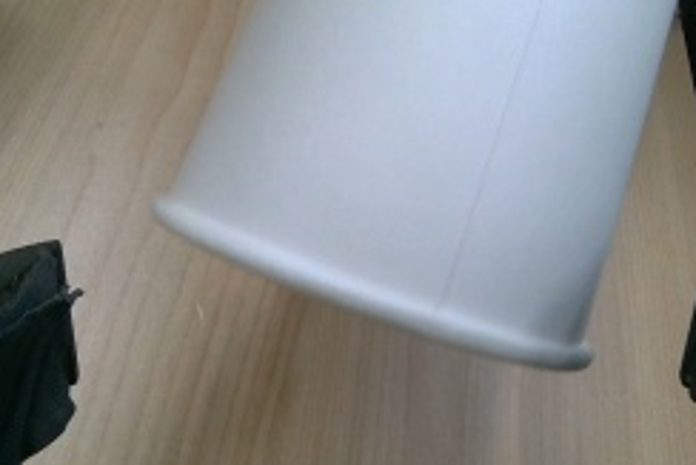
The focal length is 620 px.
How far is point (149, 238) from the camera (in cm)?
19.9
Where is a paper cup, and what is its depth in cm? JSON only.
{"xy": [403, 175], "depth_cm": 7.9}
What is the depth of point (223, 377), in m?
0.184
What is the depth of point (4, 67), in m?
0.215
